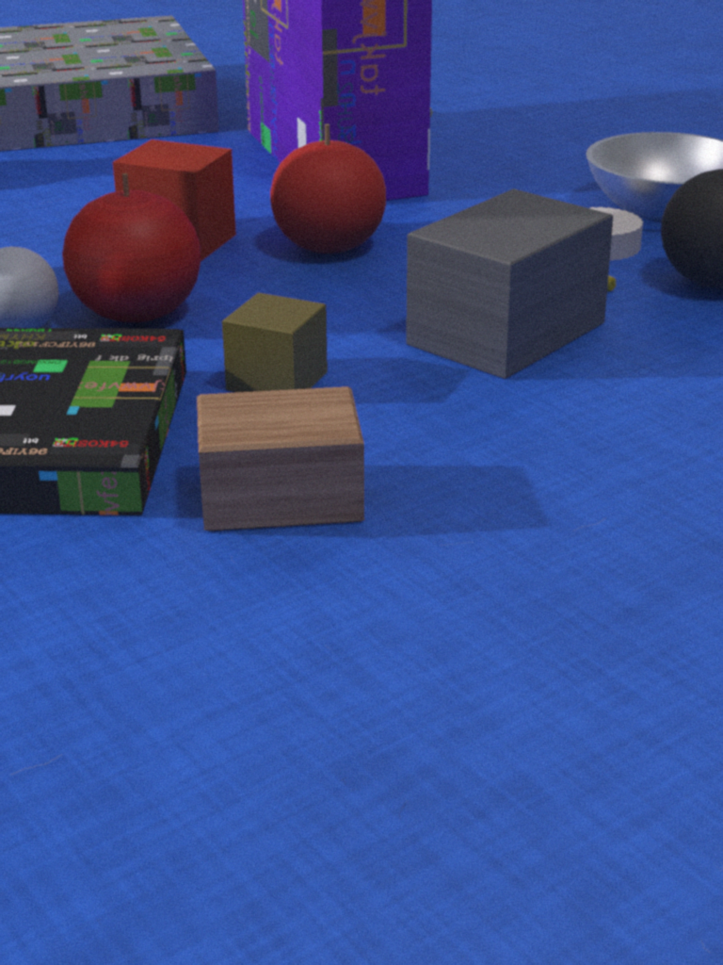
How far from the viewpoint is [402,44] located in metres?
0.80

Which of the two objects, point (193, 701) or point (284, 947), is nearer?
point (284, 947)

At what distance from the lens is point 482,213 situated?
662 mm

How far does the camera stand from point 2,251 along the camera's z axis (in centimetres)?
66.3

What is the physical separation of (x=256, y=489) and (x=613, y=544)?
0.419 feet

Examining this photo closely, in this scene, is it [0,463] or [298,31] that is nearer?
[0,463]

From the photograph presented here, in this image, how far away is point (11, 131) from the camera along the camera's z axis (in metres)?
0.92

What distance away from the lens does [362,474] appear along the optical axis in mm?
525

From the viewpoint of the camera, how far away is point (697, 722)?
1.436 ft

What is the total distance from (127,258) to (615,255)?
0.26 metres

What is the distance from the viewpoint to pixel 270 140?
2.972 feet

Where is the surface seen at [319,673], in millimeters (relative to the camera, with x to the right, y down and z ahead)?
(-13, 59, 459)

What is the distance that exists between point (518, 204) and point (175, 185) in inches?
7.09

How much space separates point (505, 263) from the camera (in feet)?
2.01

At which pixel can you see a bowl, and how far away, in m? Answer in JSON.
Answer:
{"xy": [650, 164], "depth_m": 0.845}

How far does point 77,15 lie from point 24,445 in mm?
803

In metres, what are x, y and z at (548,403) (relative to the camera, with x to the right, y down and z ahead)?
(0.078, -0.033, 0.618)

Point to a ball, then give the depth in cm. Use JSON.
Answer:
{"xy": [25, 288], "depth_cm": 65.7}

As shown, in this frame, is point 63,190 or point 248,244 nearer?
point 248,244
